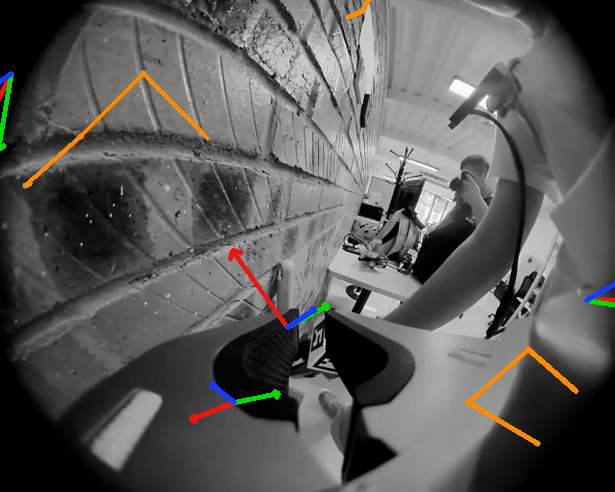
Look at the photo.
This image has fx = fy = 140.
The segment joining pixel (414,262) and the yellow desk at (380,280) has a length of fourteen inches.
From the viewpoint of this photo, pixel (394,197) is fifty-two inches away.
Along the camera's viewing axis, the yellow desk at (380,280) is twenty-nine inches out.
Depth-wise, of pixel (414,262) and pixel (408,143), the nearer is pixel (414,262).
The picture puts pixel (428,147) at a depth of one hundred inches.
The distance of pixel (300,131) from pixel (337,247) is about thirty-one inches.
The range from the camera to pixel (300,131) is five inches.
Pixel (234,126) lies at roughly three inches from the camera.
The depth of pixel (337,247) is thirty-five inches.
